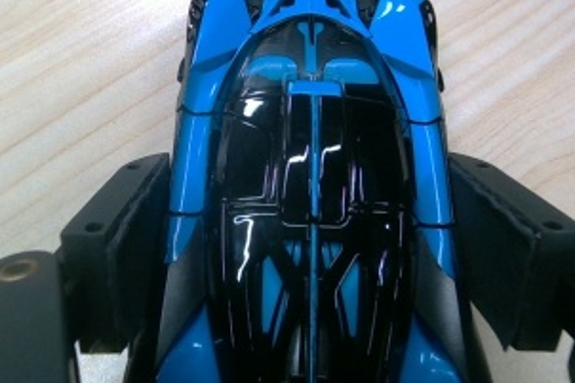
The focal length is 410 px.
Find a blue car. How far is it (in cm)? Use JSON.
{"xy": [315, 296], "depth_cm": 7.0}
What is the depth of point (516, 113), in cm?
12.6
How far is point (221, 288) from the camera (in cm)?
7.2
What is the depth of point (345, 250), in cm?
7.2
